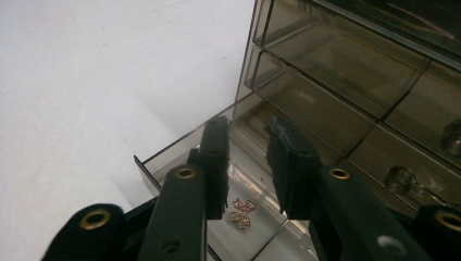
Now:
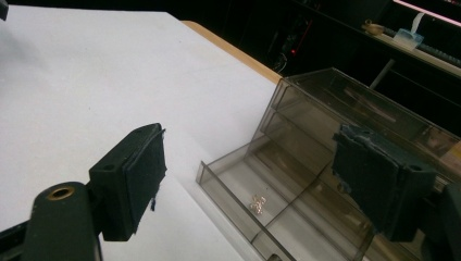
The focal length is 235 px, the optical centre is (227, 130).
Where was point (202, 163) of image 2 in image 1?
[136, 160]
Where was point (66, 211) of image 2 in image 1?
on the gripper
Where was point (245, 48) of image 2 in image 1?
out of view
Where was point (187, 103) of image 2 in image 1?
[147, 56]
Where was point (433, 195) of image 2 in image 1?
on the gripper
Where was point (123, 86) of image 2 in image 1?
[52, 44]
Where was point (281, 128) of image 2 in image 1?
[275, 79]
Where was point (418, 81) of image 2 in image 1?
out of view
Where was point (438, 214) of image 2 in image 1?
on the gripper
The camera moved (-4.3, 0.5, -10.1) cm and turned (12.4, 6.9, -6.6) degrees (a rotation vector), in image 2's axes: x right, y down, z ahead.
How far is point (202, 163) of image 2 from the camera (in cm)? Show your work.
Match in image 1: (136, 160)
Lens distortion: small
With the camera's turn undone = (136, 160) rotated by (-12.4, -6.9, 6.6) degrees = (90, 204)
Shift in x = 90 - 202 = -112 px
Pixels from centre = 90 - 227 = -137 px
Depth = (focal length × move right - pixels from centre × move ahead) / shift = (235 × (-4.3) - (-137) × (-10.1)) / (-112) = (-1010.5 - 1383.7) / (-112) = -2394.2 / (-112) = 21.4 cm
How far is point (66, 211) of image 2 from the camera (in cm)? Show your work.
Match in image 1: it moves with the camera, so can't triangulate
Depth ≈ 5.2 cm
